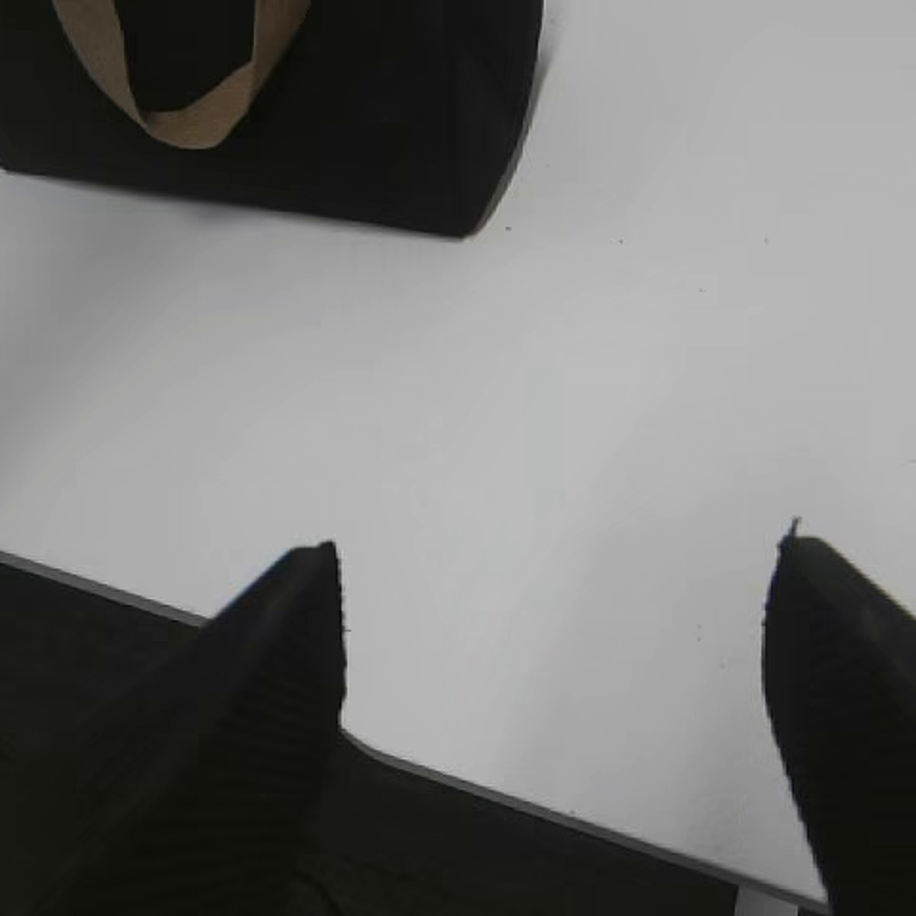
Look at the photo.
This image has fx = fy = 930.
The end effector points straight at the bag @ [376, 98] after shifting 71 mm left and 34 mm up.
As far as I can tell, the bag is 395 mm from the camera.
